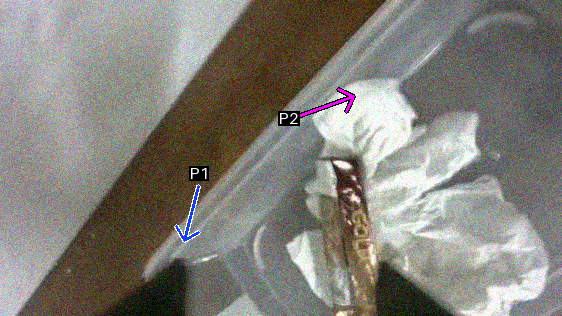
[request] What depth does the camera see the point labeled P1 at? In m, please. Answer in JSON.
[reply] {"result_m": 0.205}
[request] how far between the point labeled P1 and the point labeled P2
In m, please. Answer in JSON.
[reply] {"result_m": 0.136}
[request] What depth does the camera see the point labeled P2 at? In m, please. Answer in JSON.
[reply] {"result_m": 0.190}
